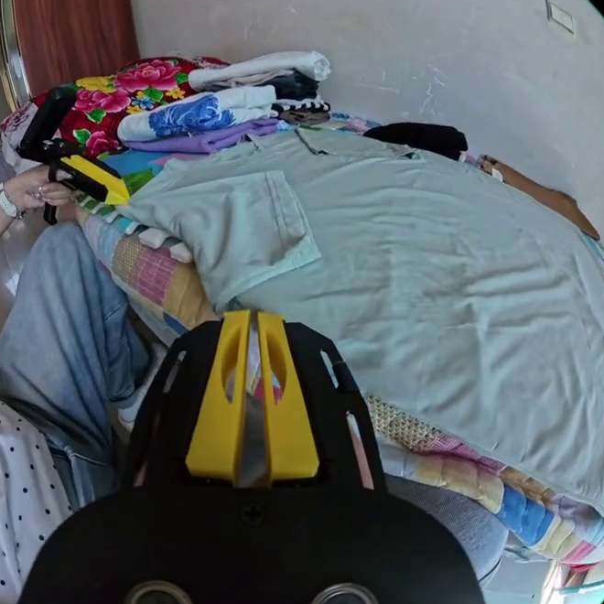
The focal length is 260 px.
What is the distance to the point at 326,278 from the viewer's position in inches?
11.30

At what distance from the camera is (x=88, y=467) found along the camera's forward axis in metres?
0.279

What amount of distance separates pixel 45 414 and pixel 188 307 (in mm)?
374

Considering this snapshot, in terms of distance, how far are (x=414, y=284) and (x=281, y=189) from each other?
27.6 centimetres

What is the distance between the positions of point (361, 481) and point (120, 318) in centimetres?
76.6

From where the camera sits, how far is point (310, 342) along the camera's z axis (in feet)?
0.326

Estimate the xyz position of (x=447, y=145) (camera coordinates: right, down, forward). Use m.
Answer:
(0.498, -0.508, 0.713)

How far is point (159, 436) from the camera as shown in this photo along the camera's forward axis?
57mm

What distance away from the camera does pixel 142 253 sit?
0.385 metres

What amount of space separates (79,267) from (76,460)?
0.449 meters

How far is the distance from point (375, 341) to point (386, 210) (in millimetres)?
270

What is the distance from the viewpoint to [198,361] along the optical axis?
0.082 m

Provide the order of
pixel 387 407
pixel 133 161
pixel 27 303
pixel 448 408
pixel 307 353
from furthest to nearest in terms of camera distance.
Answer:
pixel 133 161 > pixel 27 303 > pixel 387 407 > pixel 448 408 > pixel 307 353

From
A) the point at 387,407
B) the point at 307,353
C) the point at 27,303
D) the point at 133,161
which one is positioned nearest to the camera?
the point at 307,353

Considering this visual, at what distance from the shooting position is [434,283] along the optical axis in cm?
29.4

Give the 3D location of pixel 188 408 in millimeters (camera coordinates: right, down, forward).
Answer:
(-32, 31, 66)

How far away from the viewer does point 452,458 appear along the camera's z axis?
8.74 inches

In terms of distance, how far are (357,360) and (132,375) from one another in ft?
2.677

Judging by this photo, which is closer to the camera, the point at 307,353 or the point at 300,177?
the point at 307,353

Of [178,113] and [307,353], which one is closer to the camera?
[307,353]

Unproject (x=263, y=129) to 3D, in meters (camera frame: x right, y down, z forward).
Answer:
(-0.110, -0.597, 0.780)

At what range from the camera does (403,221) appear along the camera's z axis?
391 mm

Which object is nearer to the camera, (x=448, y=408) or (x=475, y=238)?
(x=448, y=408)
